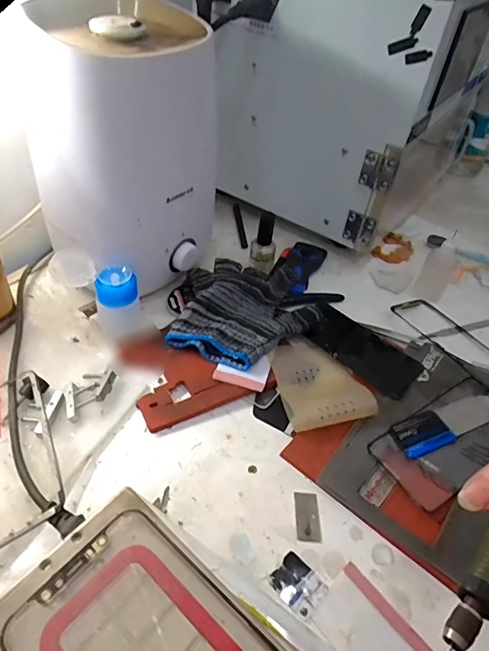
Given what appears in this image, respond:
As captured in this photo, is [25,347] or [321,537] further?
[25,347]

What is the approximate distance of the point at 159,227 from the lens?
1.522ft

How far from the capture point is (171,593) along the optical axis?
0.186 meters

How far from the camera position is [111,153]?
1.289ft

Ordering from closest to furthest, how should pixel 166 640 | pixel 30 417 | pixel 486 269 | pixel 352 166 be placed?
pixel 166 640 < pixel 30 417 < pixel 352 166 < pixel 486 269

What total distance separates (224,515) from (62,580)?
19.3cm

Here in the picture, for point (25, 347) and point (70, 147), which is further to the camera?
point (25, 347)

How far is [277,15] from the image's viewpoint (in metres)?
0.493

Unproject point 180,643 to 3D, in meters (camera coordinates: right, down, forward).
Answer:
(-0.025, 0.122, 0.175)

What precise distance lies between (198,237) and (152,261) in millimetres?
67

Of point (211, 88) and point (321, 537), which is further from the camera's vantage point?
point (211, 88)

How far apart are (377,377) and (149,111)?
328 millimetres

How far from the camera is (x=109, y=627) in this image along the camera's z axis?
176mm

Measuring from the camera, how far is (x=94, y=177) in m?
0.404

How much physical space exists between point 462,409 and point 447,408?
0.013m

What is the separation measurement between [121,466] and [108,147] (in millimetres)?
273

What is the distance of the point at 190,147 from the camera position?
44.7 cm

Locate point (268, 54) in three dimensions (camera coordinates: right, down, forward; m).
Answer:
(0.027, -0.314, 0.521)

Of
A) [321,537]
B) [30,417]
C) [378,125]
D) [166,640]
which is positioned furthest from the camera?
[378,125]

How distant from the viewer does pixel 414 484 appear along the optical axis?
1.334ft

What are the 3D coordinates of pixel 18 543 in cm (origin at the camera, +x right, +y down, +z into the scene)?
(-16.4, 15.8, 33.1)

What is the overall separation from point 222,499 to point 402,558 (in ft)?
0.473

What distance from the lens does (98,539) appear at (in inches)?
7.68
